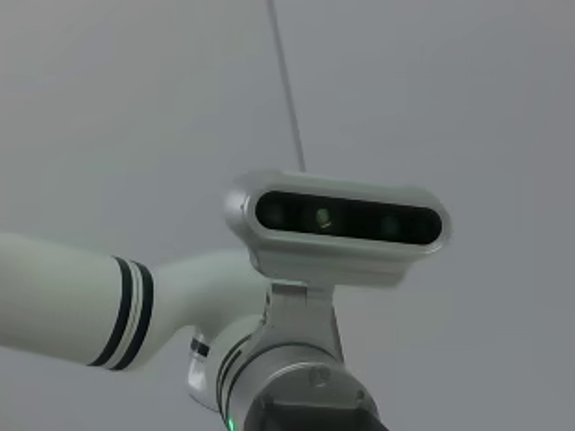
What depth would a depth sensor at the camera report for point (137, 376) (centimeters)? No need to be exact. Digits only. 81
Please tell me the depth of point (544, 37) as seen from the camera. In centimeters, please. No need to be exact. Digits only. 81
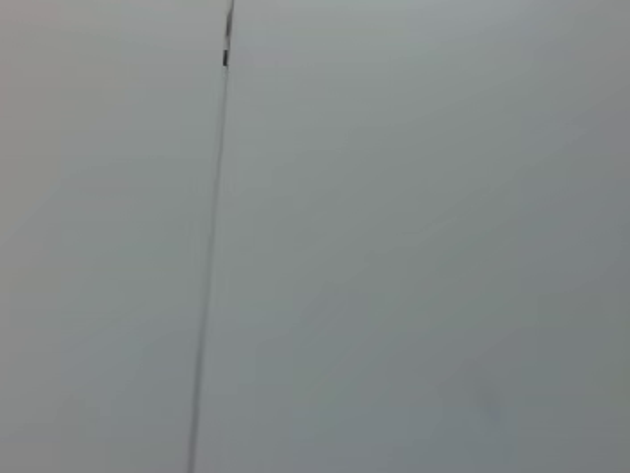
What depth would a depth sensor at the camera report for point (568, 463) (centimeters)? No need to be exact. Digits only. 85
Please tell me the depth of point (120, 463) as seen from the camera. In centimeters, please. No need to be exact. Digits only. 77
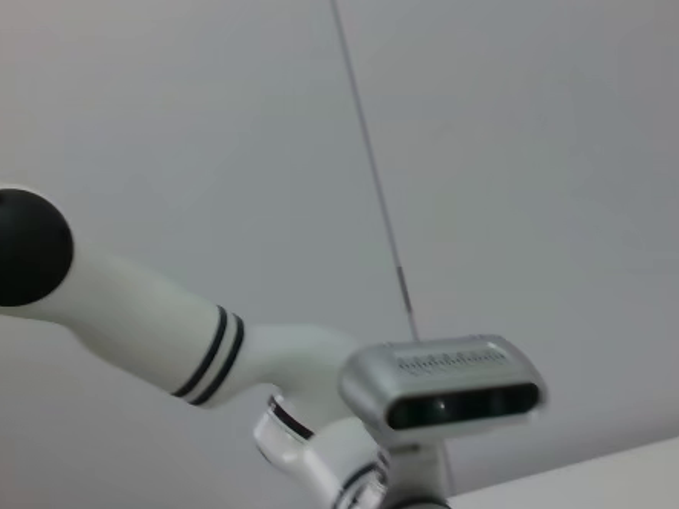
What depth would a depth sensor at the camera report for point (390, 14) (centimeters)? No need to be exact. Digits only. 79
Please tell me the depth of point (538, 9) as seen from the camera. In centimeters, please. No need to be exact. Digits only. 80
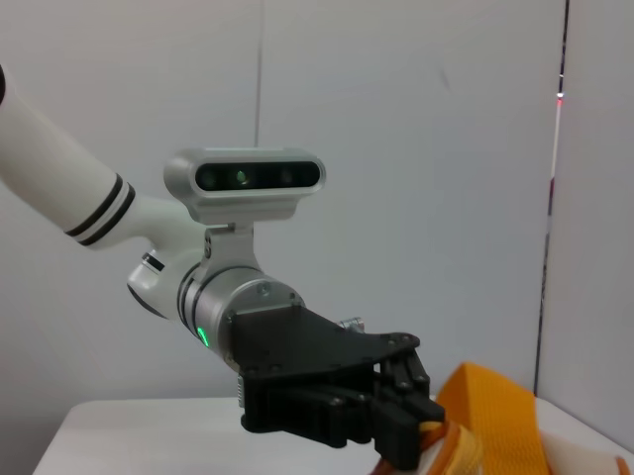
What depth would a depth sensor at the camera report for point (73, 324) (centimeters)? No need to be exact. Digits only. 71
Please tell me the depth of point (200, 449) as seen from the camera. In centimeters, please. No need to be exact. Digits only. 62
